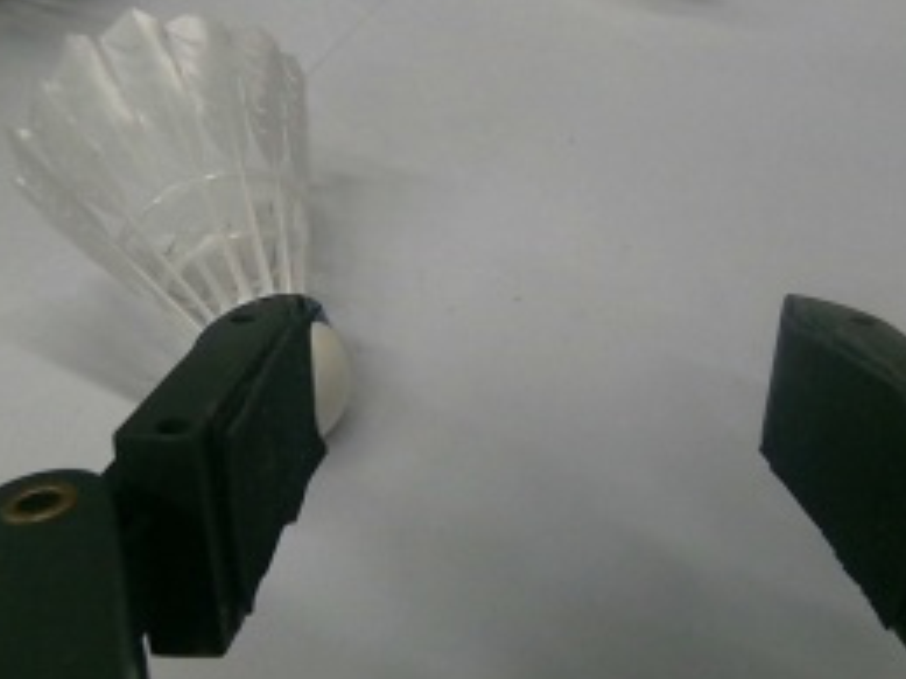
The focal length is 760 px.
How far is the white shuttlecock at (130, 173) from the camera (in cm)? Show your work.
True size ≈ 5.4 cm
Edge pixels: (19, 173), (306, 173)
Apparent size = 306 - 19 = 287 px
Distance from the camera = focal length · true size / apparent size = 760 · 5.4 / 287 = 14.3 cm
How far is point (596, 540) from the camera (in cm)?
12.5
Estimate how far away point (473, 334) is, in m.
0.15
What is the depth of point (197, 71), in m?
0.14
